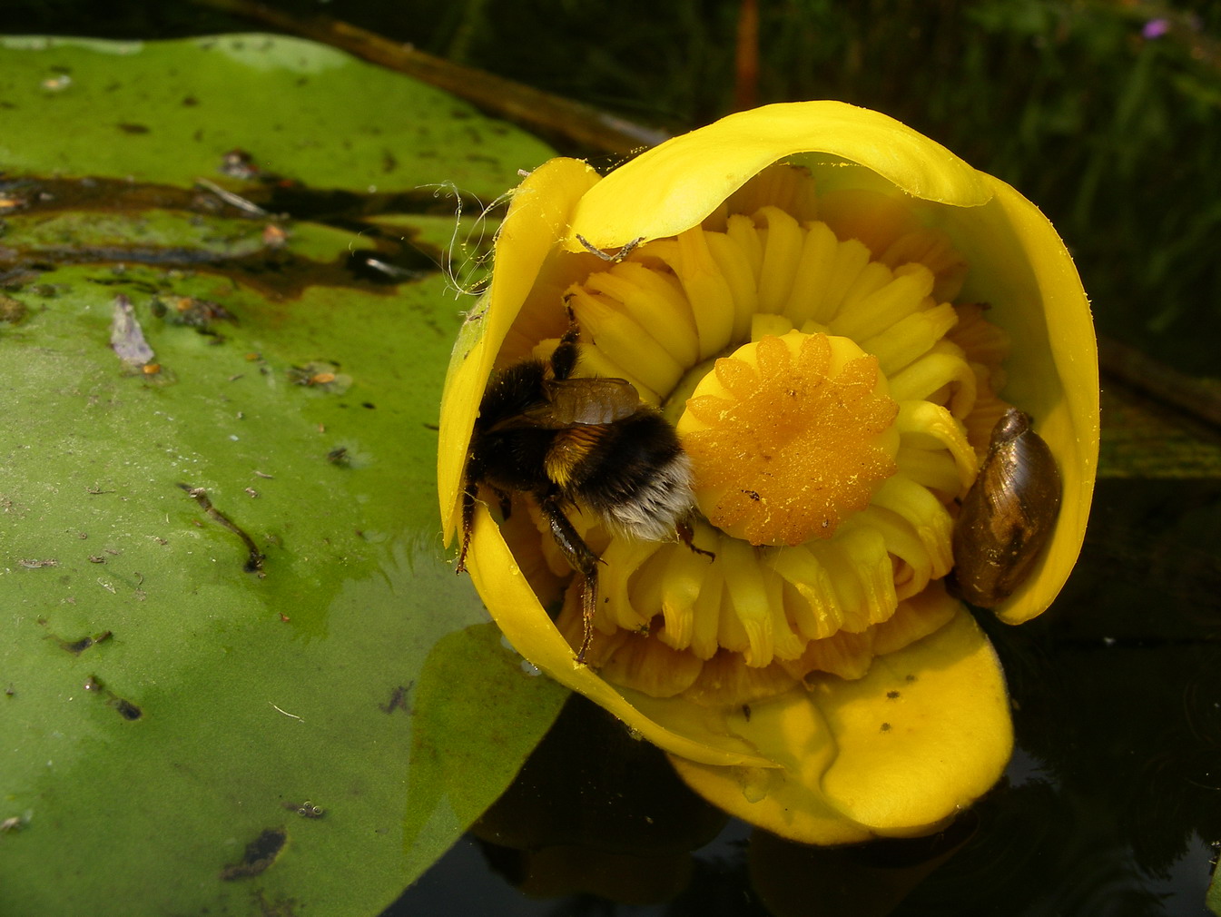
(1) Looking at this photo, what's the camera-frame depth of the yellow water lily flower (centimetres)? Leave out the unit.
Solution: 9.4
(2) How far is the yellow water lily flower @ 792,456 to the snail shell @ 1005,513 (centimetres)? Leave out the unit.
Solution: 1.3
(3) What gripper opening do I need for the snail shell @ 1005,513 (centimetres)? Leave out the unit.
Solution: 0.6
